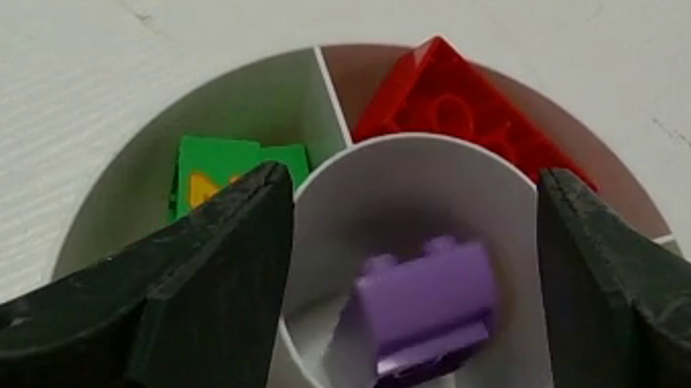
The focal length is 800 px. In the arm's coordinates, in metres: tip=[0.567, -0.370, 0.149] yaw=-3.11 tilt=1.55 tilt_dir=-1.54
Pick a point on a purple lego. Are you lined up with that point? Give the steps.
Purple lego: pixel (417, 315)
Where the gripper would land, going straight down: (383, 248)
Error right in the picture ≈ 0.008 m
Error up in the picture ≈ -0.014 m
Picture right, in the arm's axes = (cos(yaw), sin(yaw)) = (cos(-3.11), sin(-3.11)) = (-1.000, -0.032)
Picture up, in the arm's axes = (-sin(yaw), cos(yaw)) = (0.032, -1.000)
Move = error right · picture right + error up · picture up = 0.008 · (-1.000, -0.032) + (-0.014) · (0.032, -1.000) = (-0.008, 0.014) m
New position = tip + move = (0.567, -0.370) + (-0.008, 0.014) = (0.559, -0.356) m
Distance to move = √((-0.008)² + 0.014²) = 0.016 m
Lined up (within 0.02 m)? 0.016 < 0.02, so yes
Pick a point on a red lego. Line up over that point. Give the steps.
Red lego: pixel (435, 92)
Where the gripper would land, going straight down: (383, 248)
Error right in the picture ≈ 0.011 m
Error up in the picture ≈ 0.047 m
Picture right, in the arm's axes = (cos(yaw), sin(yaw)) = (cos(-3.11), sin(-3.11)) = (-1.000, -0.032)
Picture up, in the arm's axes = (-sin(yaw), cos(yaw)) = (0.032, -1.000)
Move = error right · picture right + error up · picture up = 0.011 · (-1.000, -0.032) + 0.047 · (0.032, -1.000) = (-0.009, -0.047) m
New position = tip + move = (0.567, -0.370) + (-0.009, -0.047) = (0.558, -0.417) m
Distance to move = √((-0.009)² + (-0.047)²) = 0.048 m
Lined up already (within 0.02 m)? 0.048 ≥ 0.02, so no
